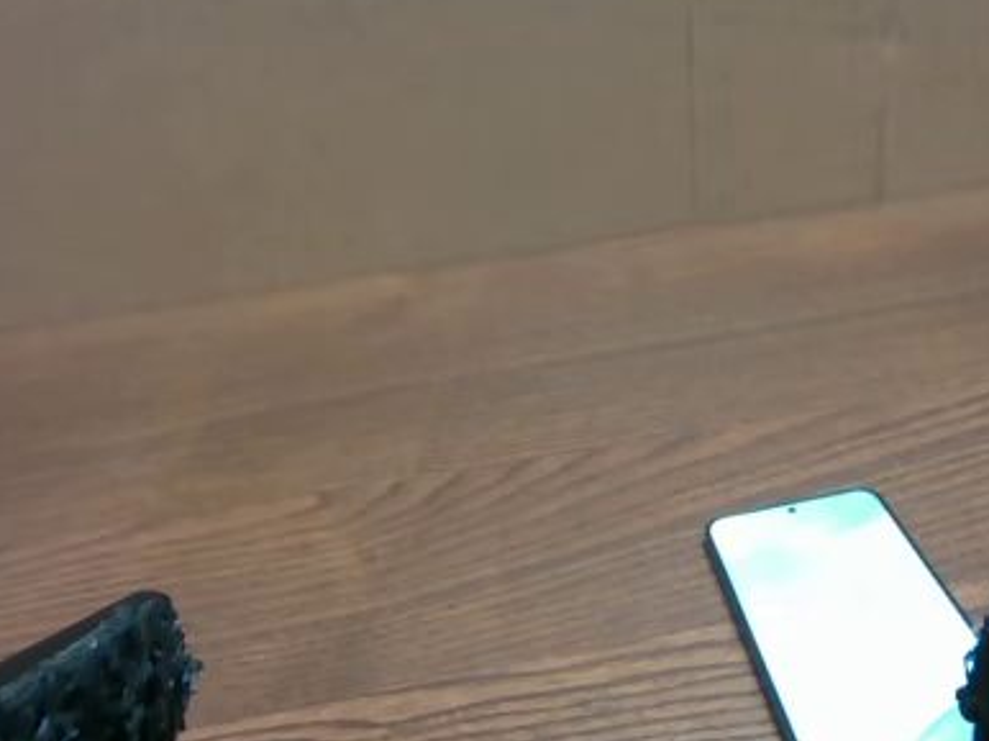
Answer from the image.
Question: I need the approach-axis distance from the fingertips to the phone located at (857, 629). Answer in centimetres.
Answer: approximately 14.9cm

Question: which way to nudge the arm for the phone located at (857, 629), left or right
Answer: right

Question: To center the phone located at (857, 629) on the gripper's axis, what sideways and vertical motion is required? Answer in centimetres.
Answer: right 9.3cm, down 14.7cm

